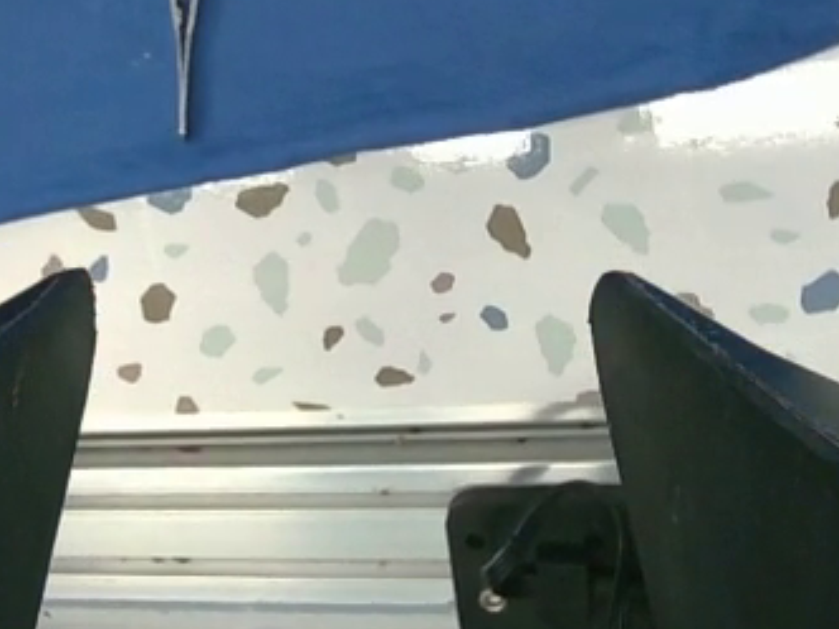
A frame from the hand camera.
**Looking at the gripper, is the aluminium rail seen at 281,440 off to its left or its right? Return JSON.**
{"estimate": "left"}

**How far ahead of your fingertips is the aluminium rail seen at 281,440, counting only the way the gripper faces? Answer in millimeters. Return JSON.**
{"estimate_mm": 75}

